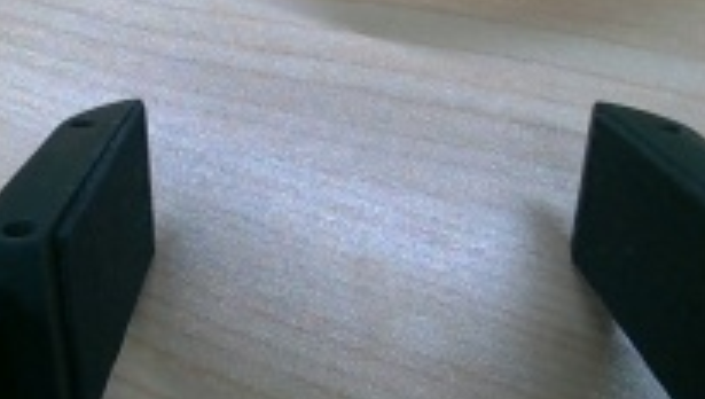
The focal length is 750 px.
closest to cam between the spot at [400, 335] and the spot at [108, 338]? spot at [108, 338]
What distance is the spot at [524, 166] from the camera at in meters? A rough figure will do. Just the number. 0.12
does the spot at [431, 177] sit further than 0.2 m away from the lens no
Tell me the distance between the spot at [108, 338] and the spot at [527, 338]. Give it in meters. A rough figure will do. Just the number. 0.06
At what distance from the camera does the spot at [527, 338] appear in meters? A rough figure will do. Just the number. 0.11
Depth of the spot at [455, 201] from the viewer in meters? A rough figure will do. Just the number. 0.12
